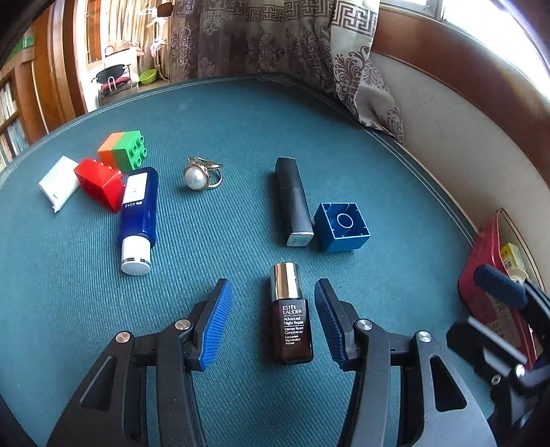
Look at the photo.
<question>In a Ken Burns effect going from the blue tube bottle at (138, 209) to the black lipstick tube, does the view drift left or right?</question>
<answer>Right</answer>
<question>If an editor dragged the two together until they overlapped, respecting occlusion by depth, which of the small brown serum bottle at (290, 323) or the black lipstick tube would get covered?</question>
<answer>The black lipstick tube</answer>
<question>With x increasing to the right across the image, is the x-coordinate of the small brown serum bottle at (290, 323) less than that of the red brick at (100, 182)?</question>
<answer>No</answer>
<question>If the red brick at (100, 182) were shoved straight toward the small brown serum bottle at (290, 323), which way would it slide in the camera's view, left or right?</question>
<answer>Right</answer>
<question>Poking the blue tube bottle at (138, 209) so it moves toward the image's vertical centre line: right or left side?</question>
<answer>Left</answer>
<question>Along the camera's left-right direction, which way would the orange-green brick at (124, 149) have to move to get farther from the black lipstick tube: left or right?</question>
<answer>Left</answer>
